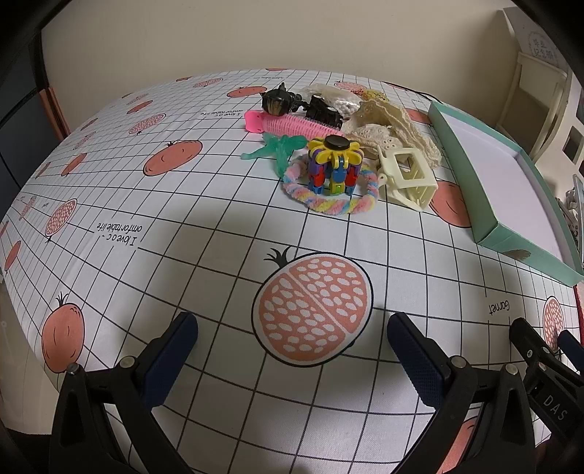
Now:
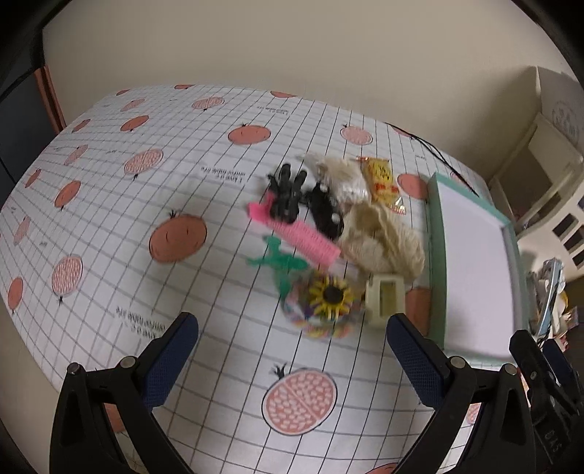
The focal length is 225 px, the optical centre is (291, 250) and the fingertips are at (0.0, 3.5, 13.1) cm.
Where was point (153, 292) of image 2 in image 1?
[138, 200]
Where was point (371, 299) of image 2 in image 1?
[389, 166]
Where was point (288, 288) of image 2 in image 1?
[287, 165]
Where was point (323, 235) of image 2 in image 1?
[322, 124]
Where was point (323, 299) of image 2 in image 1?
[326, 147]
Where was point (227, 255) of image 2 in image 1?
[222, 156]
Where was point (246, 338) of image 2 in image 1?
[236, 220]
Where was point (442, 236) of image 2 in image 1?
[455, 140]
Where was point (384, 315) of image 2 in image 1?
[409, 179]
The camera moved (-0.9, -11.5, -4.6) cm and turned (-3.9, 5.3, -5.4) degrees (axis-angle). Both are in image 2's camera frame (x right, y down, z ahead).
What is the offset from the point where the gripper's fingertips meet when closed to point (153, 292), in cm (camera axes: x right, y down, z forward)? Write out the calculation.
In image 1: (138, 200)
Lens distortion: too large to triangulate
Depth ≈ 19.8 cm
Right of the camera ≈ -14.3 cm
Down from the camera ≈ 4.4 cm
Offset = (right, down, depth) - fingertips = (-14.3, 4.4, 19.8) - (0.0, 3.5, 13.1) = (-14.3, 0.9, 6.7) cm
Between the fingers? no
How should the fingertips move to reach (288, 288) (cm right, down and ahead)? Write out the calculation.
In image 1: (287, 165)
Lens distortion: small
Without the rotation = (287, 165) rotated by (3.9, -5.3, 5.4) degrees = (275, 146)
Parallax in y = 146 - 288 = -142 px
Pixels from centre = 146 - 250 = -104 px
Depth = (focal length * move down - pixels from centre * move ahead) / parallax = (225 * (-11.5) - (-104) * (-4.6)) / (-142) = (-2587.5 - 478.4) / (-142) = -3065.9 / (-142) = 21.6 cm
Right of the camera = (x - centre x) * depth / focal length = (288 - 291) * 21.6 / 225 = -0.3 cm
Down from the camera = (y - centre y) * depth / focal length = (288 - 250) * 21.6 / 225 = 3.6 cm
Offset = (right, down, depth) - fingertips = (-0.3, 3.6, 21.6) - (0.0, 3.5, 13.1) = (-0.3, 0.1, 8.5) cm
Between the fingers? no
